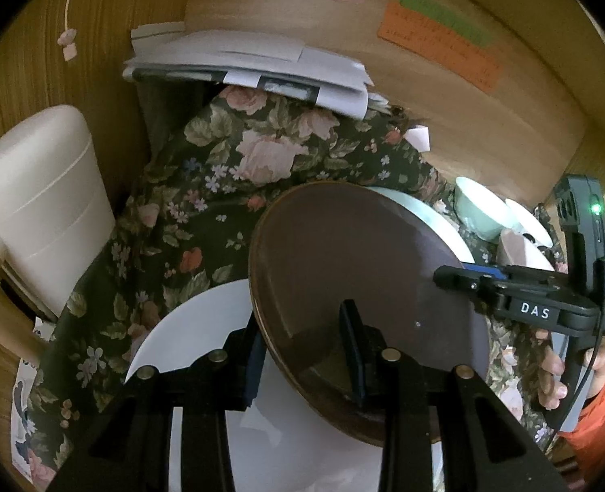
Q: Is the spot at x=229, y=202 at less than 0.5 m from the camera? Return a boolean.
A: true
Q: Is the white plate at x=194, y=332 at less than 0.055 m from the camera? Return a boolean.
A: false
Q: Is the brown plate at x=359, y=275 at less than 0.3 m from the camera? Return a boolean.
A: true
